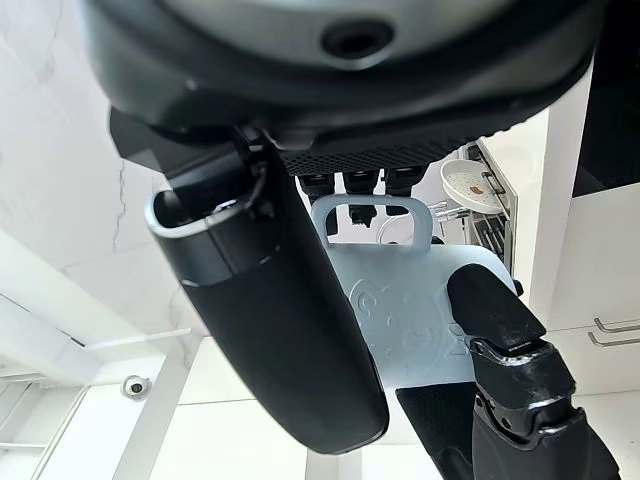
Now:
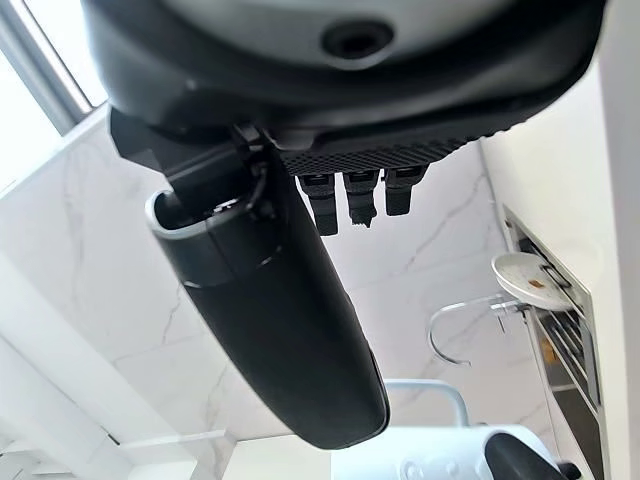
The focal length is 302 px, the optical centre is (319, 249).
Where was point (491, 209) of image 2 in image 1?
hidden
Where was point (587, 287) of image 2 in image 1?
[516, 190]
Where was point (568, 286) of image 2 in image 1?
[502, 192]
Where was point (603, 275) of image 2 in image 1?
[531, 179]
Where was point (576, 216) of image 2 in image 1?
hidden
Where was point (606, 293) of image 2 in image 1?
[531, 195]
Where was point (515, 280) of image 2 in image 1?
[459, 186]
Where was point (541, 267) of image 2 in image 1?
[483, 174]
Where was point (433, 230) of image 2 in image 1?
hidden
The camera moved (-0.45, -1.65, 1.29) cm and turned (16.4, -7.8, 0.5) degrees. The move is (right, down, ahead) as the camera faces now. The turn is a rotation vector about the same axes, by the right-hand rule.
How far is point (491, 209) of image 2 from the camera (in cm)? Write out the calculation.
Match in image 1: hidden, so can't triangulate
Depth ≈ 86.7 cm
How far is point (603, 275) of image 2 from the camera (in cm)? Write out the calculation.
Match in image 1: (531, 179)
Lens distortion: small
With the camera's turn undone = (531, 179) rotated by (-16.4, 7.8, -0.5) degrees = (592, 262)
Shift in y = 262 − 275 = -13 px
Pixels from centre = 262 − 249 = 13 px
Depth = (focal length × move down − pixels from centre × move ahead) / shift = (302 × (-1.65) − 13 × 1.29) / (-13) = (-498.3 − 16.77) / (-13) = -515.07 / (-13) = 39.6 cm
